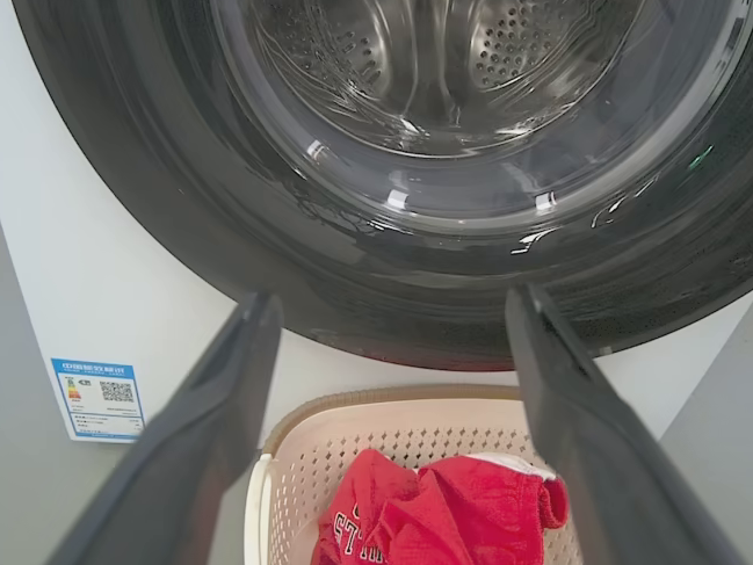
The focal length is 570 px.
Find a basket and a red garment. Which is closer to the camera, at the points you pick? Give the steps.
Basket: pixel (440, 421), depth ≈ 48.8 cm
Red garment: pixel (429, 555), depth ≈ 37.6 cm
Depths: 37.6 < 48.8
Closer: red garment
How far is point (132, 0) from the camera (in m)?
0.282
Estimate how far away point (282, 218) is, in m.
0.352
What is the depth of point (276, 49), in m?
0.338
